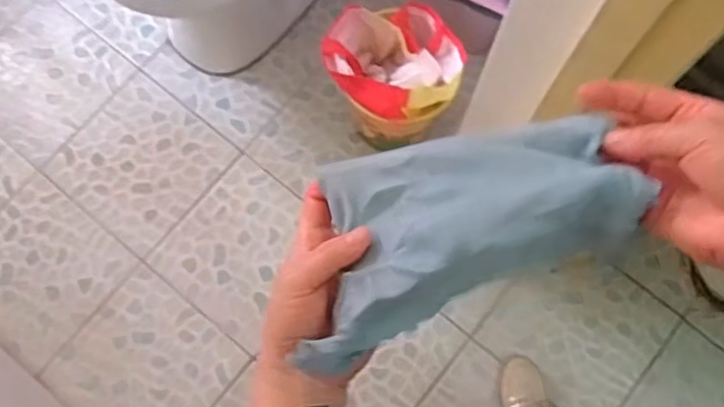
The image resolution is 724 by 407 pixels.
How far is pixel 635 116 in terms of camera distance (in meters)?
0.384

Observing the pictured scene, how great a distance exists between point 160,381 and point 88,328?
18.3 cm

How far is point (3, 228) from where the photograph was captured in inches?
56.20

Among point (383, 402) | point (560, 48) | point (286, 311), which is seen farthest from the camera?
point (383, 402)

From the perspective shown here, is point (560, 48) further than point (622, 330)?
No

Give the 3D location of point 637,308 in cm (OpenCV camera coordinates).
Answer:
(55.9, 21.4, 139.9)

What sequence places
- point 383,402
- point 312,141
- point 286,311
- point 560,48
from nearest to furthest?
1. point 286,311
2. point 560,48
3. point 383,402
4. point 312,141

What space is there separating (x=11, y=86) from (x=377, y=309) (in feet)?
4.654

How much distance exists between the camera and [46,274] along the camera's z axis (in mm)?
1400

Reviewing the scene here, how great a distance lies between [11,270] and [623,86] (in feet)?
4.422

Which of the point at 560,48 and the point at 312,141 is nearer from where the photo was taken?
the point at 560,48

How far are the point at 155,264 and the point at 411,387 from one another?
1.871ft

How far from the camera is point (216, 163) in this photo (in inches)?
57.37

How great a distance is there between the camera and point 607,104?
0.381m

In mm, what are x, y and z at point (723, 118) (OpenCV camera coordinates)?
(182, -43, 347)

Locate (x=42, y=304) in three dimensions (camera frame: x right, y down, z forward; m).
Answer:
(-0.639, 0.202, 1.374)

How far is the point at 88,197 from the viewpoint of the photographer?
4.725ft

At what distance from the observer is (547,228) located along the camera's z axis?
367 millimetres

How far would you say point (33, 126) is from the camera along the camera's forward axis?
1488 millimetres

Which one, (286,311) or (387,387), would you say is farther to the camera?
(387,387)

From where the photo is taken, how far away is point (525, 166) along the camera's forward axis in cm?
38.1

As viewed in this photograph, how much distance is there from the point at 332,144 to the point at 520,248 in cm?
109.4

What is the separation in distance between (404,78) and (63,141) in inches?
29.78
